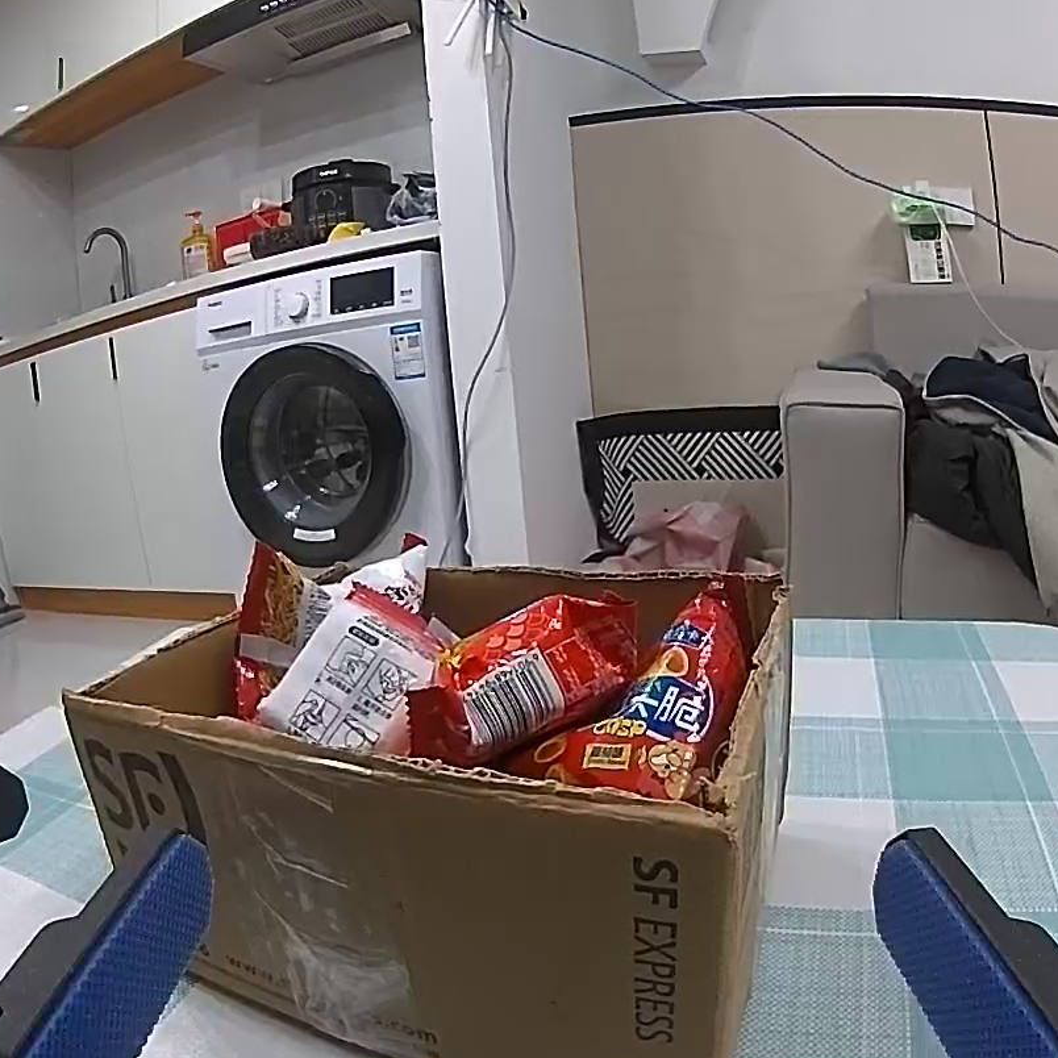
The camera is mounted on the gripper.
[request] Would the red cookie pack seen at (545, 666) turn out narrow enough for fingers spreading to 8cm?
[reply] Yes.
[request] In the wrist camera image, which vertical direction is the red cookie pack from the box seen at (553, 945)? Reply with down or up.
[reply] up
